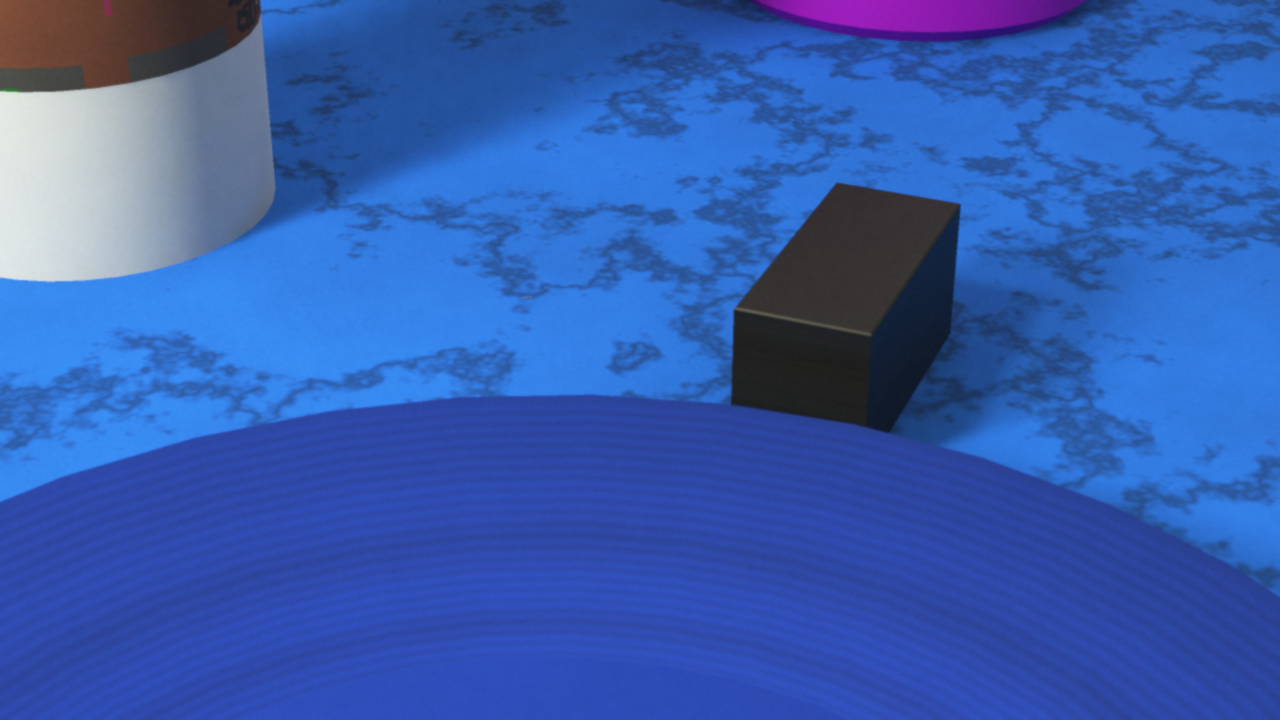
1. what is distance of the block at 849,309 to the camera
In cm, please. Reply in plain English.
The distance from the camera to the block at 849,309 is 36.9 centimetres.
2. the spot at pixel 1027,542 further than 70 centimetres from cam
No.
3. distance from camera to the spot at pixel 321,473 in cm? Reply in plain English.
Seen from the camera, the spot at pixel 321,473 lies at a depth of 34.7 centimetres.
4. Please verify whether the lens is less than 30 centimetres from the spot at pixel 790,213.
No.
5. Which is farther from the spot the photo was taken from, the spot at pixel 1146,697 or the spot at pixel 609,465? Reply in plain English.
In terms of distance to the camera, between the spot at pixel 1146,697 and the spot at pixel 609,465 the larger belongs to the spot at pixel 609,465.
6. Which of the spot at pixel 739,392 and the spot at pixel 1081,703 is at the front, depth-wise? Reply in plain English.
When the spot at pixel 739,392 and the spot at pixel 1081,703 are compared by distance to the camera, the closer is the spot at pixel 1081,703.
